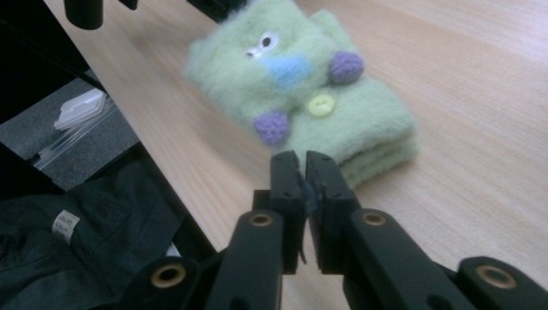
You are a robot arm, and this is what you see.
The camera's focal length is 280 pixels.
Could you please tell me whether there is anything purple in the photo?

Yes, there are purple fuzzy balls in the photo.

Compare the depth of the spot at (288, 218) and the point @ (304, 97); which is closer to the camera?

spot at (288, 218)

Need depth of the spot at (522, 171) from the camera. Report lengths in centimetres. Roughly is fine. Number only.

12

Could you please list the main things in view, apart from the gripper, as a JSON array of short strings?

["fuzzy green item with a face", "light wooden tabletop", "dark fabric with a white label", "white and clear plastic items on the floor", "grey carpet"]

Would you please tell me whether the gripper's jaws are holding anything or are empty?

The gripper's jaws are empty.

